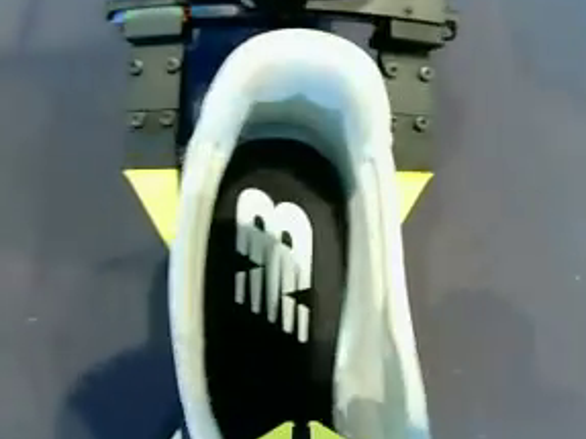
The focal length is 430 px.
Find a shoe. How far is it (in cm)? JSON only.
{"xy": [288, 301], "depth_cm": 17.1}
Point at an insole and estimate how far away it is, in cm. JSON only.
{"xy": [276, 254], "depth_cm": 16.9}
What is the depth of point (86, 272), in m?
0.194
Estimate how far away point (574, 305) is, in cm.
23.5
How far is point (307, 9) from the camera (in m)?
0.134
